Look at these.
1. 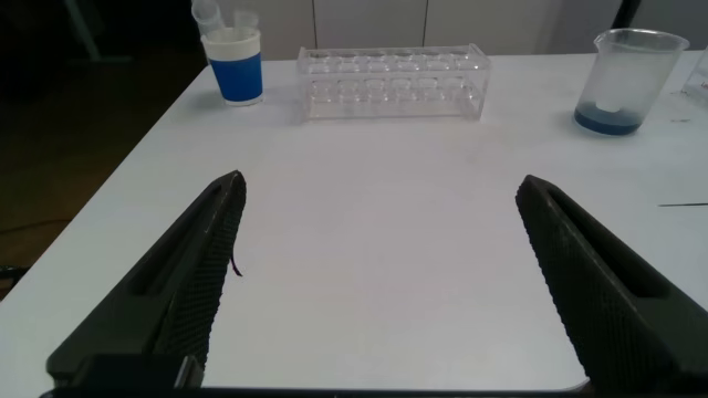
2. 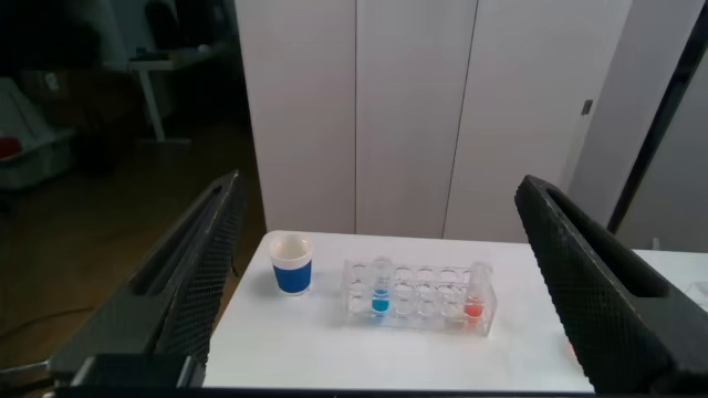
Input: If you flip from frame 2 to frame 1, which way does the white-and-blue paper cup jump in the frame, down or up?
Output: up
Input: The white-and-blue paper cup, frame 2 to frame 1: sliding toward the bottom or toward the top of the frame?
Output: toward the top
